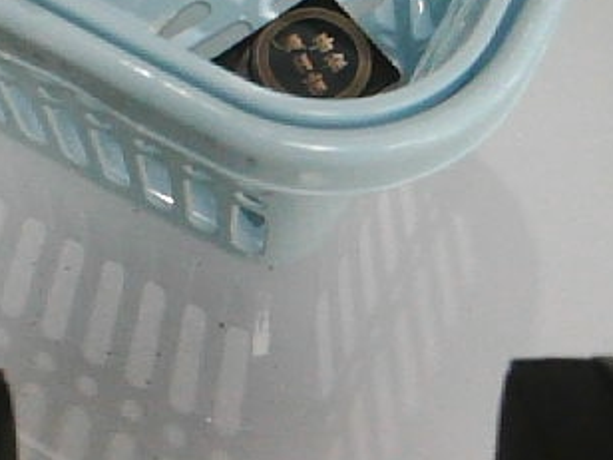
Please report the distance between the lens and point [572, 379].
Answer:
108 mm
camera to point [72, 391] distance pls
Answer:
382 mm
What's the camera's distance to point [30, 36]?
Answer:
226 mm
Distance between point [472, 216] and point [381, 337] please
Answer:
68 mm
Can you tell how far point [486, 291] is from the camera?
Answer:
416 mm
